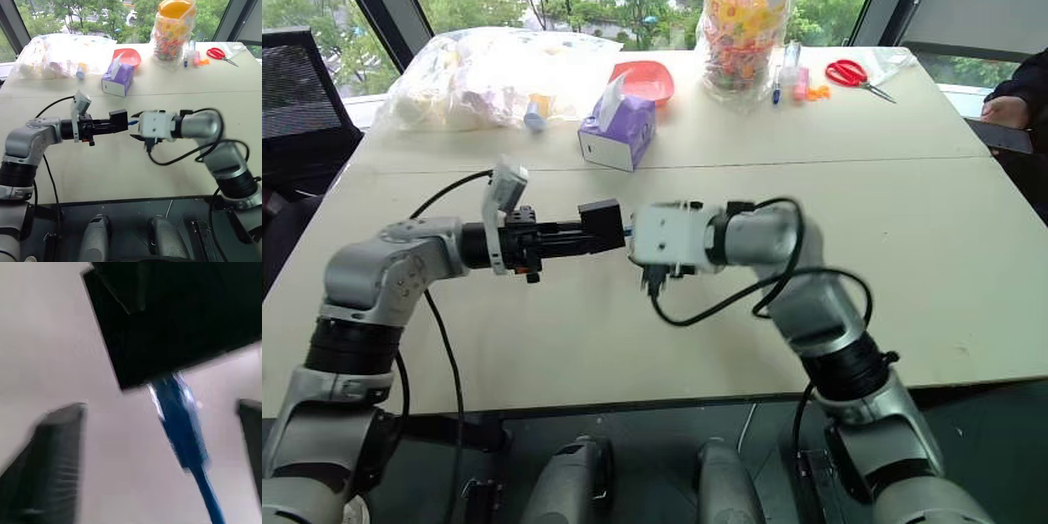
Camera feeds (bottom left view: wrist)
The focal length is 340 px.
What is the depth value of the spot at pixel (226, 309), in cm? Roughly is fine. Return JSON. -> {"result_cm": 11}
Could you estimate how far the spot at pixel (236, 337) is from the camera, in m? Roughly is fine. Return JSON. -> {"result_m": 0.11}
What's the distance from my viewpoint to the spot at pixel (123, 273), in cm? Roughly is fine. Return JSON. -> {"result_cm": 11}
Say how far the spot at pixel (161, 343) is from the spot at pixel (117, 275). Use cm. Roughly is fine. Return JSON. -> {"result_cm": 3}
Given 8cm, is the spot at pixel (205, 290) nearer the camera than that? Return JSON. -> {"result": false}
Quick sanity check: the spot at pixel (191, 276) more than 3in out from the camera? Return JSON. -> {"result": true}
